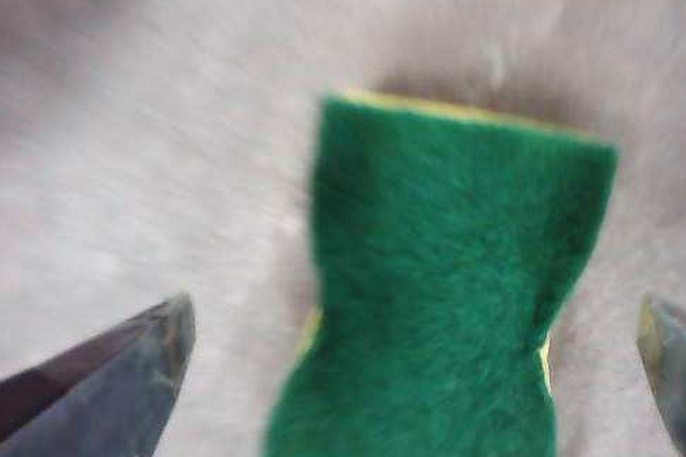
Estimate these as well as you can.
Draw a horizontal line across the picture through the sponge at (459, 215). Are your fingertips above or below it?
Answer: below
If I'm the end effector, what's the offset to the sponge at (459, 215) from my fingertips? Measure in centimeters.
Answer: right by 0.9 centimetres, then up by 1.6 centimetres, then forward by 1.4 centimetres
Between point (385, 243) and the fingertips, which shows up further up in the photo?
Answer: point (385, 243)
